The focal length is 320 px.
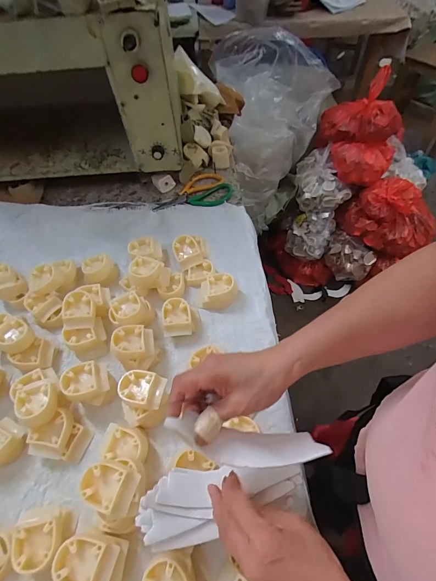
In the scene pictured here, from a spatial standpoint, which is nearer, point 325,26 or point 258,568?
point 258,568

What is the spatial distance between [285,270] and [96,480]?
1186mm

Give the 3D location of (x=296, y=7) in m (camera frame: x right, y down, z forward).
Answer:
(0.308, -1.115, 1.274)

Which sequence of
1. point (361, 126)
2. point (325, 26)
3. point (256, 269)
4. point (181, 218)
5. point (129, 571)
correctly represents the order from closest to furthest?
point (129, 571) → point (256, 269) → point (181, 218) → point (361, 126) → point (325, 26)

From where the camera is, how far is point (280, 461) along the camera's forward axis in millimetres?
297

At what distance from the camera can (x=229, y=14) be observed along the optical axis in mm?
1278

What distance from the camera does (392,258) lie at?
130.1cm

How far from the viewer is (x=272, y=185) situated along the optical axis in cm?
124.3

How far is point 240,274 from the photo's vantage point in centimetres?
61.4

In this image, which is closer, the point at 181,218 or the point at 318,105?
the point at 181,218

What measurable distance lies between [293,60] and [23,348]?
1197 millimetres

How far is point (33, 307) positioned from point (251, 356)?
1.416 ft

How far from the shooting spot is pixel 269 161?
1145 mm

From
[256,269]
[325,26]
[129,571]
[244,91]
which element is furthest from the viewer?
[325,26]

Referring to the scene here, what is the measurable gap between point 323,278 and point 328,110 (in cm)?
67.4

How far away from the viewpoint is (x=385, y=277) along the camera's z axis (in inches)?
12.42

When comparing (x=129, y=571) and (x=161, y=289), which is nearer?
(x=129, y=571)

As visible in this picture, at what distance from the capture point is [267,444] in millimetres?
311

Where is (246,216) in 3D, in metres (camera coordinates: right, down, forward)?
(0.060, -0.158, 0.688)

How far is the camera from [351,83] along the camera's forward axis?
2276mm

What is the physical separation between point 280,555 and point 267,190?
3.772ft

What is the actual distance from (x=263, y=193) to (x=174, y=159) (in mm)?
602

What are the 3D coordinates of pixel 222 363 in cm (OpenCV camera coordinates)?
(0.4, 6.6, 29.2)
